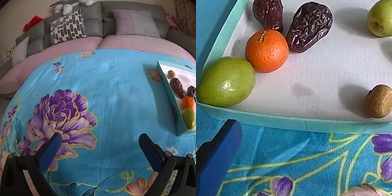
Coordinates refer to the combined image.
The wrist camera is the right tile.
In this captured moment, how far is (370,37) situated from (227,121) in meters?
0.158

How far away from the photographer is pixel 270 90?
0.547 feet

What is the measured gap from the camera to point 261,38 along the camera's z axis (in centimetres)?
15.4

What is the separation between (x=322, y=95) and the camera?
160 mm

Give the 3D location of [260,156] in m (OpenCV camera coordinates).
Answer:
(-0.025, 0.044, 0.141)

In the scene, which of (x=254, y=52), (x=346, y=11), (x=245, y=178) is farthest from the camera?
(x=346, y=11)

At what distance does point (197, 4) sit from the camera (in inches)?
9.96

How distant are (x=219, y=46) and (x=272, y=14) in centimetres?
6.1

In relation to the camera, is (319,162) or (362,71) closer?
(319,162)

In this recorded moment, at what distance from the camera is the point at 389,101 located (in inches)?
5.25

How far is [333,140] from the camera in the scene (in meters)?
0.143

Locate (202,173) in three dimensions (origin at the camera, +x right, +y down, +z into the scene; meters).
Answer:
(-0.038, 0.032, 0.071)

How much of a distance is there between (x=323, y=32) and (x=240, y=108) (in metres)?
0.101

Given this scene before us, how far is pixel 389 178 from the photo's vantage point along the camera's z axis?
0.121 metres

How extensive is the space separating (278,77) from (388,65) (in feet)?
0.333

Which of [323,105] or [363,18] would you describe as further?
[363,18]

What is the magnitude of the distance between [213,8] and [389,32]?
22.9 cm

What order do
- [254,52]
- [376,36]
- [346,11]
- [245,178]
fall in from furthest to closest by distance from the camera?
[346,11] > [376,36] > [254,52] > [245,178]

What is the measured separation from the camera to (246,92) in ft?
0.478

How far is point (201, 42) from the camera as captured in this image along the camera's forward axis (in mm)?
207

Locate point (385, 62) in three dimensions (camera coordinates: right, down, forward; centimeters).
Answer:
(8.5, -3.1, 16.7)

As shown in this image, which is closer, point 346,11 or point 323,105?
point 323,105
